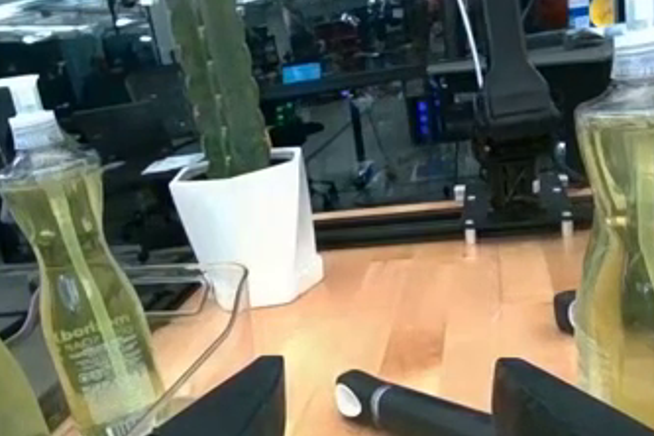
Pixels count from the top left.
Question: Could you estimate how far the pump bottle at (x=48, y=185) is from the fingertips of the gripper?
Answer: 283 millimeters

